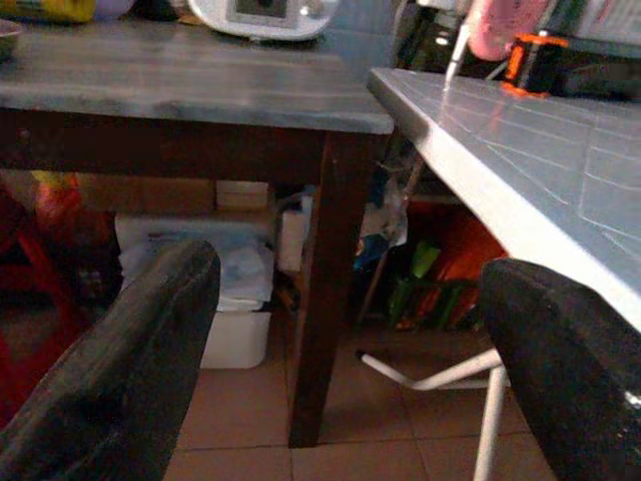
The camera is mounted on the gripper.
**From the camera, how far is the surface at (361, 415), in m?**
Around 0.926 m

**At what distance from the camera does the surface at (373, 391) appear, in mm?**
Around 982 mm

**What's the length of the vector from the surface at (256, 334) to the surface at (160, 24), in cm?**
Around 67.1 cm

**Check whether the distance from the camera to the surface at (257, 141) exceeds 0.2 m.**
Yes

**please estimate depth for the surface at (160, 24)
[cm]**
Around 79.3 cm

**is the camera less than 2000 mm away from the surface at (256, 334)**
Yes

